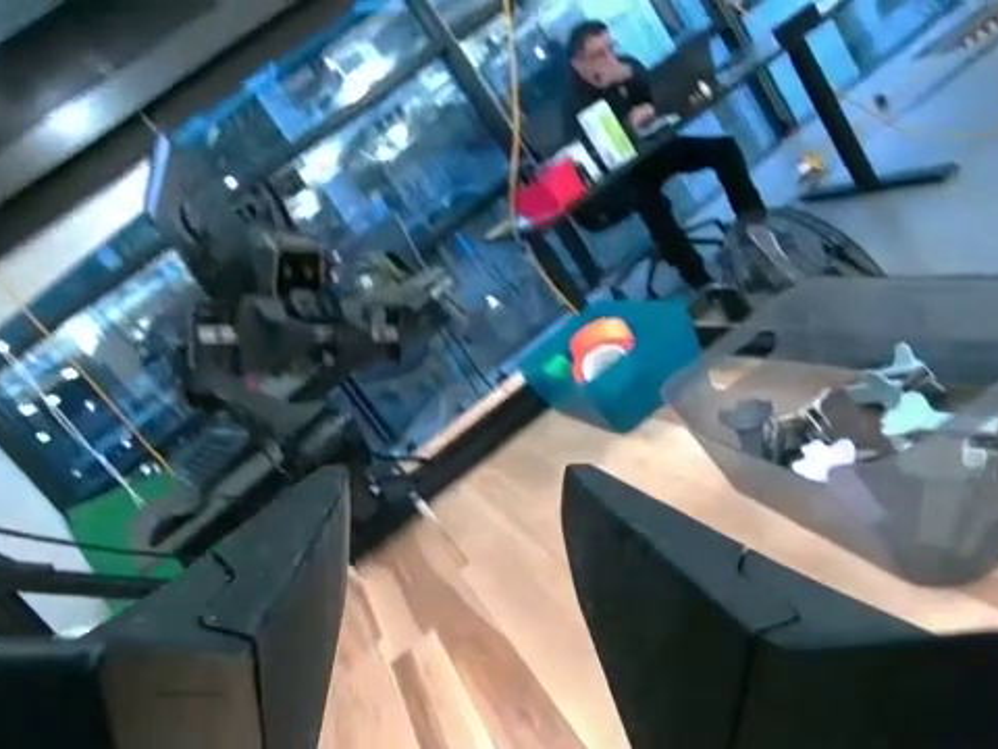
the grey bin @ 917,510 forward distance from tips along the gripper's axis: 6.9 inches
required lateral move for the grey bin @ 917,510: right
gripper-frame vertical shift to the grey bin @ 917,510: down 4.4 inches
